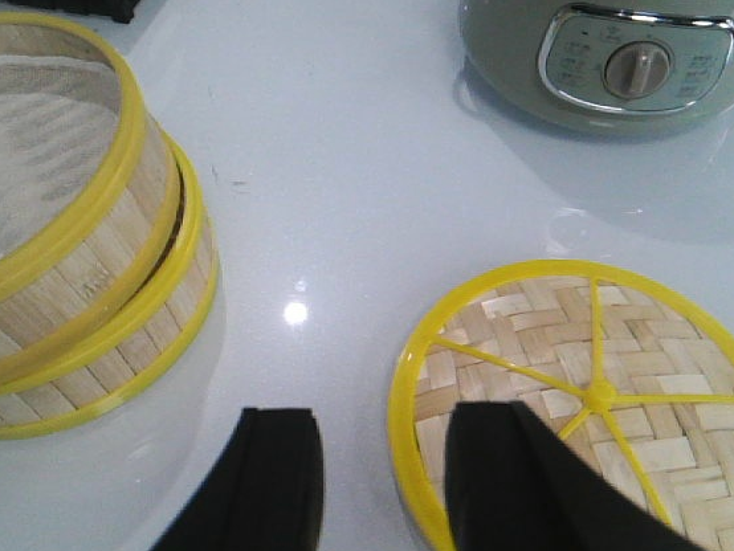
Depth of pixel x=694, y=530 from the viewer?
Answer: Approximately 12.8 inches.
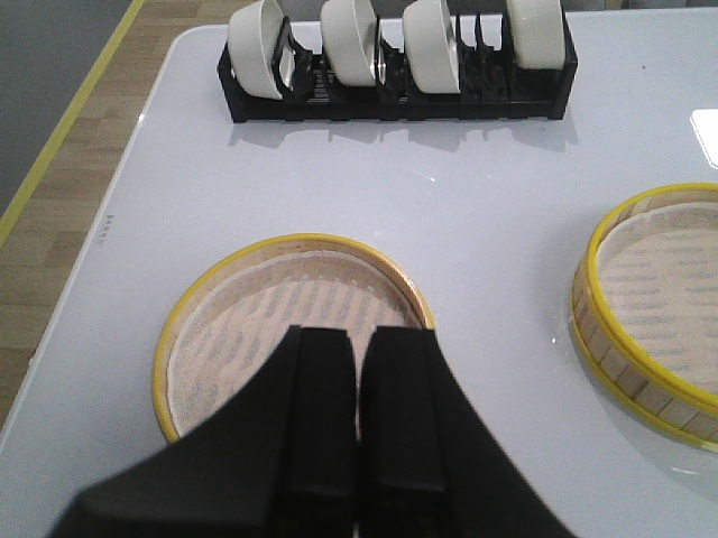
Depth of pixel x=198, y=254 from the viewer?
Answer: Approximately 22.3 inches.
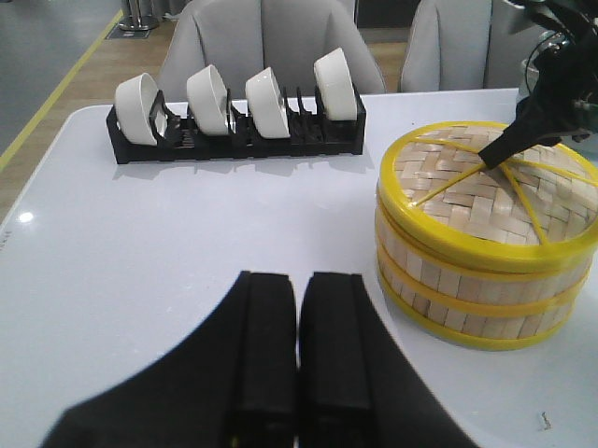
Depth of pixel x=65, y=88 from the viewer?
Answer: Approximately 112.0 inches.
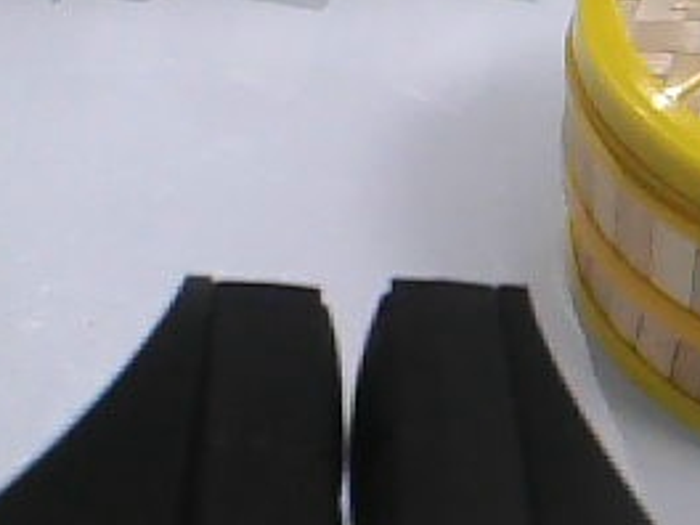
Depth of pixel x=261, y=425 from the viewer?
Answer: Approximately 3.8 inches.
